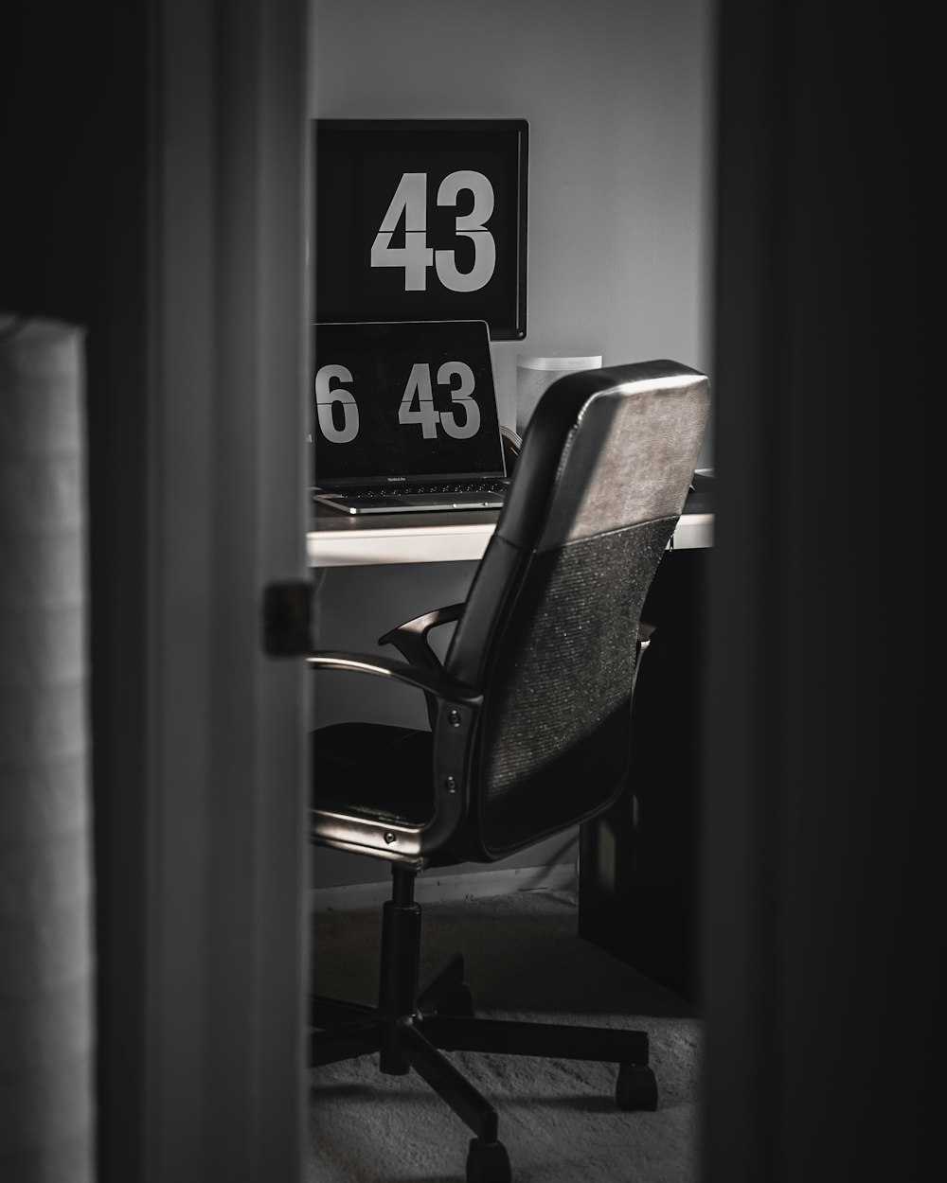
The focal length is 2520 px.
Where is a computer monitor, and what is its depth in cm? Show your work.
Location: (421, 221)
Opposite edges: (315, 181), (526, 259)
Apparent span = √((526 - 315)² + (259 - 181)²) = 225 px
Real span ≈ 33.9 cm
Depth = focal length · real span / apparent span = 2520 · 33.9 / 225 = 379.7 cm
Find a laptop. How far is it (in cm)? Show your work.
Location: (405, 417)
Opposite edges: (355, 323), (453, 507)
Apparent span = √((453 - 355)² + (507 - 323)²) = 208 px
Real span ≈ 30.5 cm
Depth = focal length · real span / apparent span = 2520 · 30.5 / 208 = 369.5 cm
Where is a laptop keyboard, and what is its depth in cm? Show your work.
Location: (438, 488)
Opposite edges: (359, 493), (508, 485)
Apparent span = √((508 - 359)² + (493 - 485)²) = 149 px
Real span ≈ 21.5 cm
Depth = focal length · real span / apparent span = 2520 · 21.5 / 149 = 363.6 cm
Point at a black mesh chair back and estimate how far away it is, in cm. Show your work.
Location: (569, 599)
Opposite edges: (502, 855), (634, 364)
Apparent span = √((634 - 502)² + (855 - 364)²) = 508 px
Real span ≈ 60.2 cm
Depth = focal length · real span / apparent span = 2520 · 60.2 / 508 = 298.6 cm
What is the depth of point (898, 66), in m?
2.12
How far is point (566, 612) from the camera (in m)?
2.99
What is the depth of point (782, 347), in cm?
217.4
